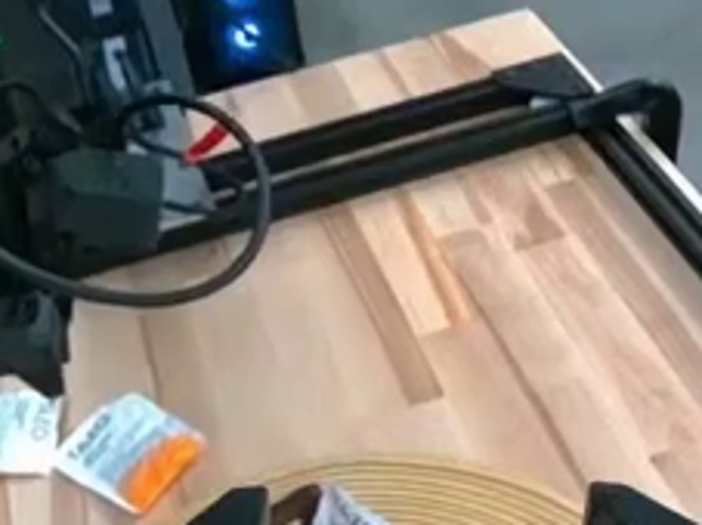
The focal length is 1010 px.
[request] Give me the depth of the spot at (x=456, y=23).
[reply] It's 261.0cm away.
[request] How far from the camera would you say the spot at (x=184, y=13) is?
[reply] Its depth is about 234.1cm.
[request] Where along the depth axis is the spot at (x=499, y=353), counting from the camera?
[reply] 62.0cm or so.
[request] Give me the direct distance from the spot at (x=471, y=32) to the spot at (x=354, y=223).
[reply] The distance is about 25.8cm.
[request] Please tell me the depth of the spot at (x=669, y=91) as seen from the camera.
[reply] Maybe 74.4cm.
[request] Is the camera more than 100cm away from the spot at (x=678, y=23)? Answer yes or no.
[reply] Yes.
